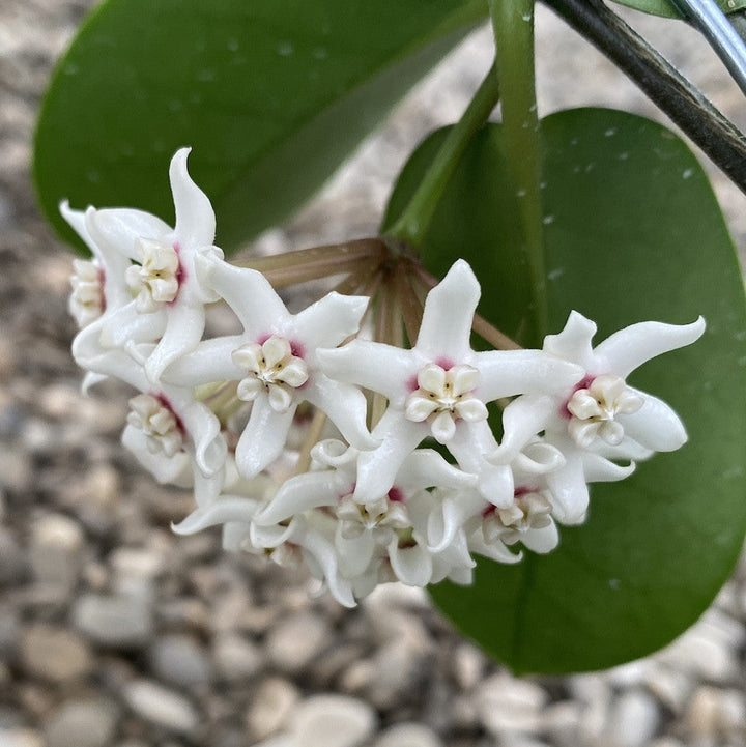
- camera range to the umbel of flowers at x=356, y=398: 14 centimeters
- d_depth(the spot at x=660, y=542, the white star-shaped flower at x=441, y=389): 3 centimeters
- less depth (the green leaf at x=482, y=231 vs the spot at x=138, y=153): the green leaf at x=482, y=231
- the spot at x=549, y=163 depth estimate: 16 centimeters
